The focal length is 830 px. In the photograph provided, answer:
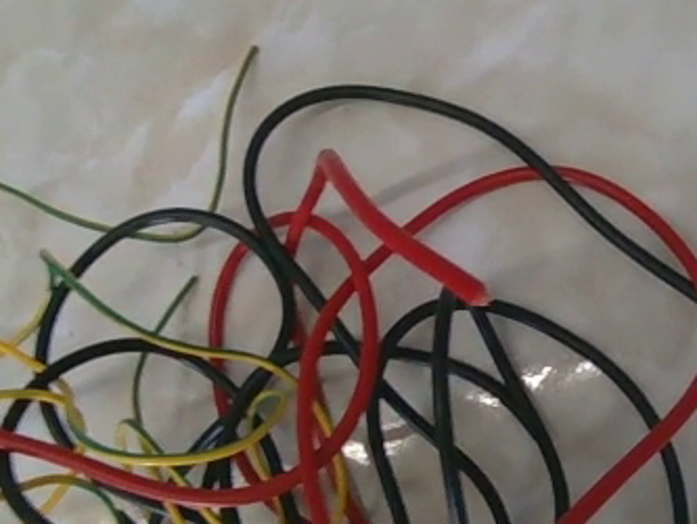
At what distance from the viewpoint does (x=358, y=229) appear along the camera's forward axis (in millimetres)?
194

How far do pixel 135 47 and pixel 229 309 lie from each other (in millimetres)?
72

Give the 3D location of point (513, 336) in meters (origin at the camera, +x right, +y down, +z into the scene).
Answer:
(0.037, 0.017, 0.180)

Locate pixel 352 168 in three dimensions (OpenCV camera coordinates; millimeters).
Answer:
(1, -22, 196)

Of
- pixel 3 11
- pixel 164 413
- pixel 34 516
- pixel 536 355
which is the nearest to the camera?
pixel 34 516

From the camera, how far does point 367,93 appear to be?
0.193 m

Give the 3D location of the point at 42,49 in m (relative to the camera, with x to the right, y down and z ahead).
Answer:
(-0.079, -0.055, 0.227)

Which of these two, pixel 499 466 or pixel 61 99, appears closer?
pixel 499 466

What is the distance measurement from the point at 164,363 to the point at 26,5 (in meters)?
0.103

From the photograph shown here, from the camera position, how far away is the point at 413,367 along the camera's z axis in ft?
0.613

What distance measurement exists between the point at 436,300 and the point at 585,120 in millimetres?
52

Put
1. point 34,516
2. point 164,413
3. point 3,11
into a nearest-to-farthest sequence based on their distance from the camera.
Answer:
point 34,516 → point 164,413 → point 3,11

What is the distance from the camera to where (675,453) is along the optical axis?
166mm

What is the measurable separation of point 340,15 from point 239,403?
94 millimetres

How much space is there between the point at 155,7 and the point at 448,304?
0.354 ft

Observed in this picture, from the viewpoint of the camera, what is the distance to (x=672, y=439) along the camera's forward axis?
16.6cm

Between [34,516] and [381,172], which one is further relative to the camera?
[381,172]

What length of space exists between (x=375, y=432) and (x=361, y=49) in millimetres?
89

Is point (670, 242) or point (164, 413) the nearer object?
point (670, 242)

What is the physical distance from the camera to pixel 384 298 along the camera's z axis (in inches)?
7.50

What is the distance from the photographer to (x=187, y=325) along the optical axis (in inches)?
8.14

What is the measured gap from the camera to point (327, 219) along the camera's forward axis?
0.645 ft

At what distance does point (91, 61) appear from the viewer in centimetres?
22.2
